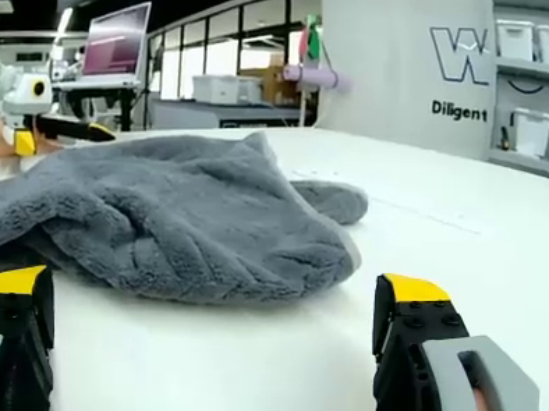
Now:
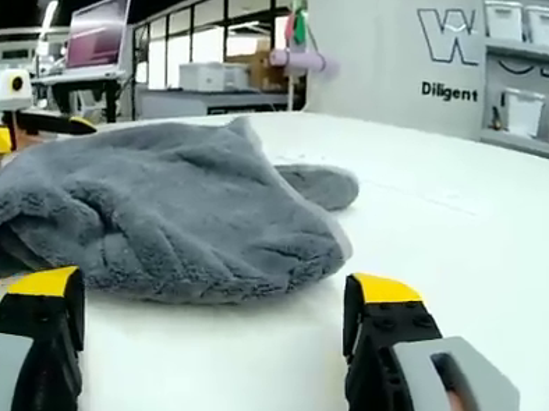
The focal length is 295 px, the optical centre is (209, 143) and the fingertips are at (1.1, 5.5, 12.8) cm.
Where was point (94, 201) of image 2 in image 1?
[125, 207]
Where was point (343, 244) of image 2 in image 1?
[353, 254]
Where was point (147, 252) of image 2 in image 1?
[176, 256]
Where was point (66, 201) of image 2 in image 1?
[99, 206]
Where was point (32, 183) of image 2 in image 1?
[67, 188]
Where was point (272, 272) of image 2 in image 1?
[289, 277]
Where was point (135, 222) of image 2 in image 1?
[166, 228]
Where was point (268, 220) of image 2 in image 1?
[285, 231]
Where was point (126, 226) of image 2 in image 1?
[157, 232]
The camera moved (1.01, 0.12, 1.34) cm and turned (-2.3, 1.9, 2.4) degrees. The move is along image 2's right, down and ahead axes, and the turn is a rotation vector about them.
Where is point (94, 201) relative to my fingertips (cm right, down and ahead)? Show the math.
In image 1: (125, 207)
Lens distortion: too large to triangulate
Depth by eye ~ 15.1 cm
Right of the camera ~ -6.3 cm
Down from the camera ~ 3.2 cm
Offset = (right, down, depth) - fingertips = (-6.3, 3.2, 15.1) - (1.1, 5.5, 12.8) = (-7.4, -2.3, 2.3) cm
Would the fingertips close on that exact spot? no
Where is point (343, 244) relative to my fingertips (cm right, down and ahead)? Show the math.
In image 1: (353, 254)
Lens distortion: too large to triangulate
Depth by eye ~ 14.6 cm
Right of the camera ~ 7.5 cm
Down from the camera ~ 5.7 cm
Offset = (right, down, depth) - fingertips = (7.5, 5.7, 14.6) - (1.1, 5.5, 12.8) = (6.4, 0.2, 1.8) cm
Would the fingertips close on that exact spot? no
